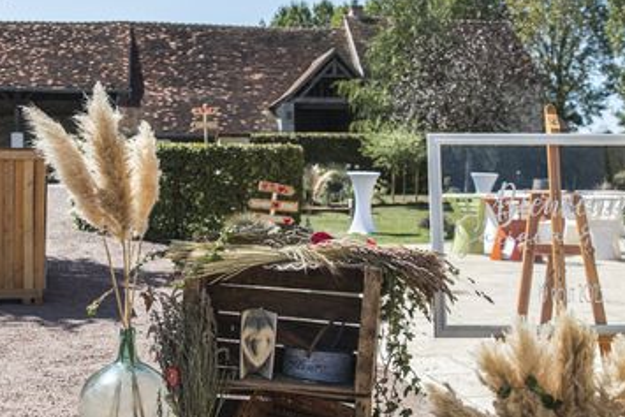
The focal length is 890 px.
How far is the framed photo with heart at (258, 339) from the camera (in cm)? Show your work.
Opposite edges: (259, 308), (255, 377)
Actual span ≈ 29.7 cm
Apparent span = √((259 - 255)² + (377 - 308)²) = 69 px
Distance from the camera = focal length · actual span / apparent span = 890 · 29.7 / 69 = 383.1 cm
